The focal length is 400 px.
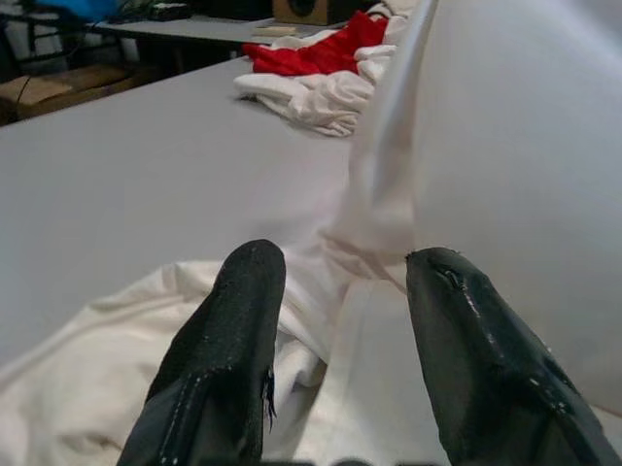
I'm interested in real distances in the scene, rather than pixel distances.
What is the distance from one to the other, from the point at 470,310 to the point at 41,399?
0.23 m

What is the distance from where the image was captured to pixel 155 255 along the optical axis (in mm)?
331

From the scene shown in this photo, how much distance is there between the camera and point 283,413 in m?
0.22

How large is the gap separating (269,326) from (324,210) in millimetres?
320

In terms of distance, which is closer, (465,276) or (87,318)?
(465,276)

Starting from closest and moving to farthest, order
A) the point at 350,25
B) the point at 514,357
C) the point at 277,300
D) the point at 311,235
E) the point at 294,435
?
1. the point at 514,357
2. the point at 277,300
3. the point at 294,435
4. the point at 311,235
5. the point at 350,25

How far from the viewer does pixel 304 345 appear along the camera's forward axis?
0.765ft

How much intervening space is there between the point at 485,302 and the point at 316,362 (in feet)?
0.60

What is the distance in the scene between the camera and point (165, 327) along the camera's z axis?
0.24m

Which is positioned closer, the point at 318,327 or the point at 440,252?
the point at 440,252

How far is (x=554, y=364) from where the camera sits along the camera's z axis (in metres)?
0.06

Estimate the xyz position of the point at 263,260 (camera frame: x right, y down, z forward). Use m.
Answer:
(-0.011, 0.006, 0.090)

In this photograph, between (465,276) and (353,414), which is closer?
(465,276)

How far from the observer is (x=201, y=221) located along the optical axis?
37.5 cm

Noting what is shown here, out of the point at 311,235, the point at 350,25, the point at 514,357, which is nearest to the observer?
the point at 514,357

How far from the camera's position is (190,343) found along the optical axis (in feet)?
0.21

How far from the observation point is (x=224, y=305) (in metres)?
0.07

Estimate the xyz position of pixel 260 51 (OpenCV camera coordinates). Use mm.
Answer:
(-120, -409, 882)

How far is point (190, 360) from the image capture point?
2.40 inches

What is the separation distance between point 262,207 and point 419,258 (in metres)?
0.31

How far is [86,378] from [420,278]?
21.2cm

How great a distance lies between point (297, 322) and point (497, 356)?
18.8 cm

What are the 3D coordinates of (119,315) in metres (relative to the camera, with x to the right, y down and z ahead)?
(-0.122, 0.051, 0.246)
